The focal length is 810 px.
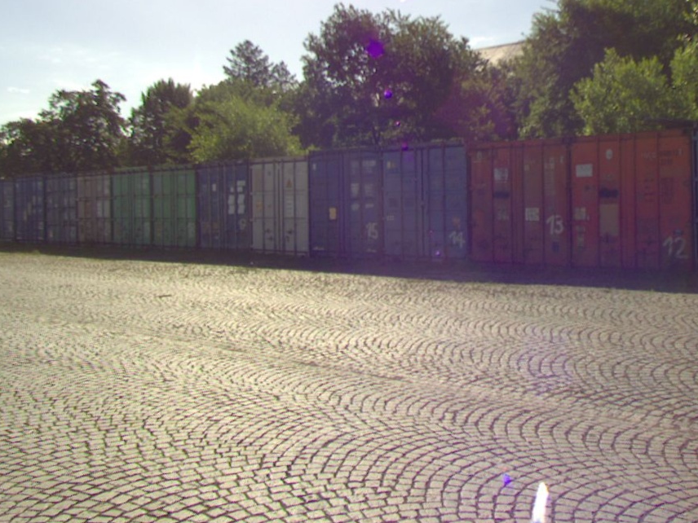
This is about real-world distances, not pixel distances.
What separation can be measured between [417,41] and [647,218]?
33.1 metres

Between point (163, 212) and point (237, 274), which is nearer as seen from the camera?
point (237, 274)

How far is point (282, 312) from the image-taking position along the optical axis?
12027 mm

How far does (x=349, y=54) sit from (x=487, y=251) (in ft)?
107

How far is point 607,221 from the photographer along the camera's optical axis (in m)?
14.7

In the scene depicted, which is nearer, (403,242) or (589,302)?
(589,302)

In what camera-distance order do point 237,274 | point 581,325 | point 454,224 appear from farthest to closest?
1. point 237,274
2. point 454,224
3. point 581,325

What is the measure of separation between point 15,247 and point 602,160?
25252 millimetres

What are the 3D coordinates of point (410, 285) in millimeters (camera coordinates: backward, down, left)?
(-14772, 413, -1137)

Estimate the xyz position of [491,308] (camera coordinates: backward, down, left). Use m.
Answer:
(-11.37, 0.64, -2.00)

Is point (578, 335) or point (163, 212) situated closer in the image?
point (578, 335)

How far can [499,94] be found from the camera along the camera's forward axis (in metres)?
68.4

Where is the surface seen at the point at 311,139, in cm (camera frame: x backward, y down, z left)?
(-5277, -770, 242)

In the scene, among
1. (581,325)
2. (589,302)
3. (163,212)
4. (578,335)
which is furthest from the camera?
(163,212)

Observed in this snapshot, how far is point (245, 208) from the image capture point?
886 inches

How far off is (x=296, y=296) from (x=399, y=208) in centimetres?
524

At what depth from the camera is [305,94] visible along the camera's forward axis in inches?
1947

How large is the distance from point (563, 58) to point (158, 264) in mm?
21778

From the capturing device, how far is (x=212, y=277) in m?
18.1

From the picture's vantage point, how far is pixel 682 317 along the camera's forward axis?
32.1 feet

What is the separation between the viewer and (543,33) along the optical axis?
3939cm

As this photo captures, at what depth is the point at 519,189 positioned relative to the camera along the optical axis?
16056 mm

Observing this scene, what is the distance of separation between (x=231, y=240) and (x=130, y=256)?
476 centimetres
